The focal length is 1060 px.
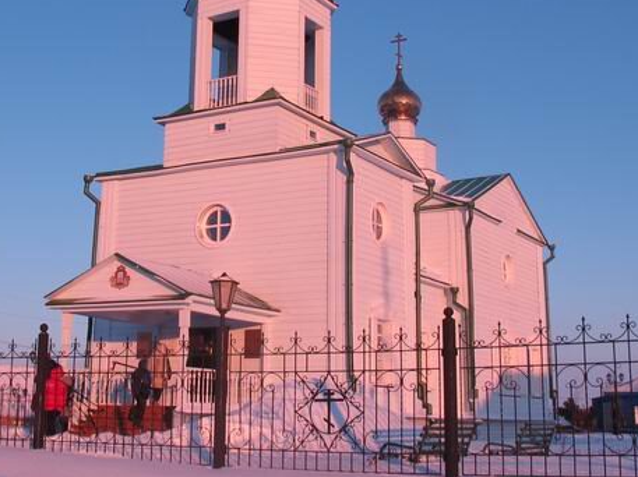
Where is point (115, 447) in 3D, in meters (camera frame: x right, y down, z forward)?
(-2.90, 2.95, 15.26)

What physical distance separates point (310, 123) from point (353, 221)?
2.81 meters

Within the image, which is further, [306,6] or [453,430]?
[306,6]

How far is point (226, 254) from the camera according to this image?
21768mm

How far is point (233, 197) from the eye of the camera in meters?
21.9

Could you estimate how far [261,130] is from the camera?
21.7 meters

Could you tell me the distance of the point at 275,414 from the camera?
17.1 metres

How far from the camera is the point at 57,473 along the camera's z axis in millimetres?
11720

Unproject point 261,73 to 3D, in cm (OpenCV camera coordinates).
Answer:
(-121, -351, 2233)

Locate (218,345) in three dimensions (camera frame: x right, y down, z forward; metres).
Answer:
(-1.23, 1.29, 13.05)

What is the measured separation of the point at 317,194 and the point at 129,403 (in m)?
5.36

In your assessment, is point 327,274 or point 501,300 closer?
point 327,274

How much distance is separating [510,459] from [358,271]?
21.8ft

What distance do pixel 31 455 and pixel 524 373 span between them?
1688 centimetres

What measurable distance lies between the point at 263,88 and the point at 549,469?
11.3 m

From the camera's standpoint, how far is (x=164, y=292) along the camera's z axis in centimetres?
1926

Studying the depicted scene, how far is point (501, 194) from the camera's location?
2904 centimetres

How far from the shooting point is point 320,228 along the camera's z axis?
20.8 m

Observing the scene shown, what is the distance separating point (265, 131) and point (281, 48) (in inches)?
82.5

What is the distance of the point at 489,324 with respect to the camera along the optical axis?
27010 mm

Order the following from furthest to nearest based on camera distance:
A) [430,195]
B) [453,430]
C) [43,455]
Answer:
[430,195] → [43,455] → [453,430]

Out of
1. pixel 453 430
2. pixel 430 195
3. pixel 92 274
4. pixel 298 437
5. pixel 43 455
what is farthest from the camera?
pixel 430 195

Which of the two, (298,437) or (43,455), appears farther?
(298,437)
